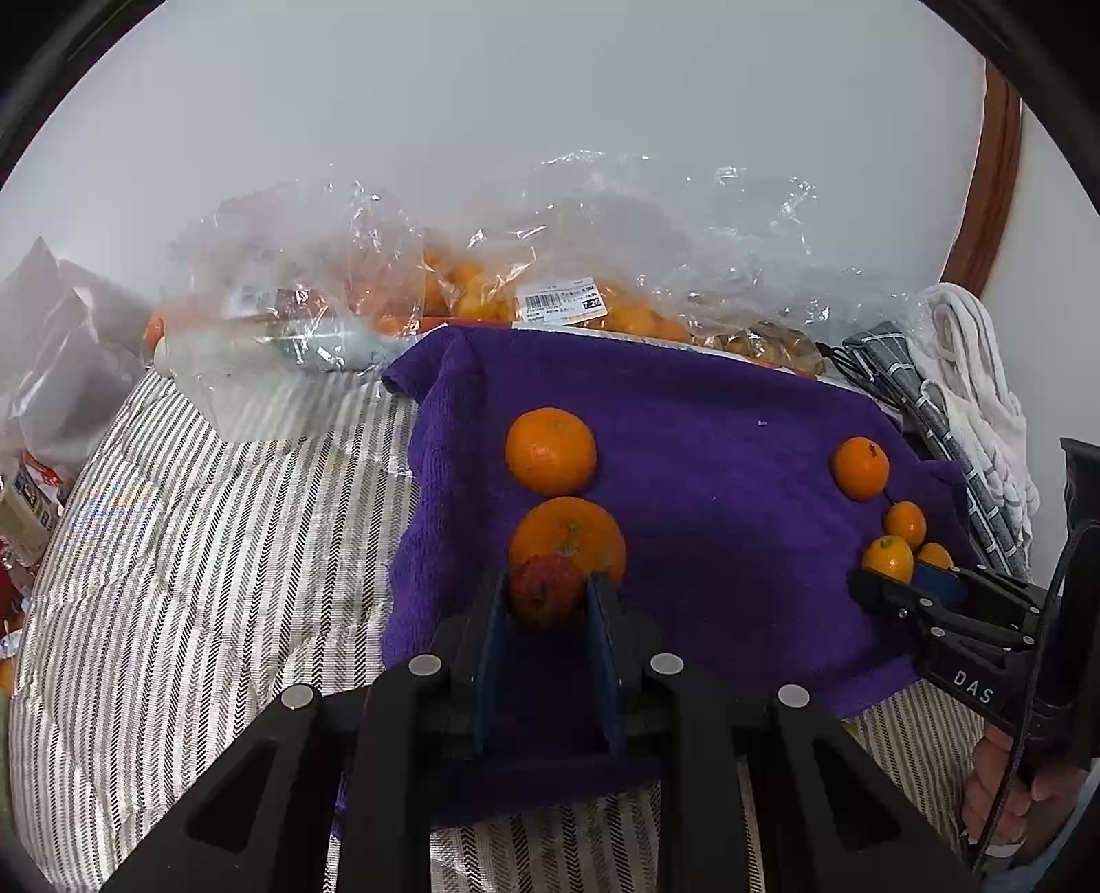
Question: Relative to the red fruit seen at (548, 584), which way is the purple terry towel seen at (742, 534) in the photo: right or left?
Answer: right

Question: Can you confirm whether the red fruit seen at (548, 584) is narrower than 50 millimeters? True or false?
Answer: true

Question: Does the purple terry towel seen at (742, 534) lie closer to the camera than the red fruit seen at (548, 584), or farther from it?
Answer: farther

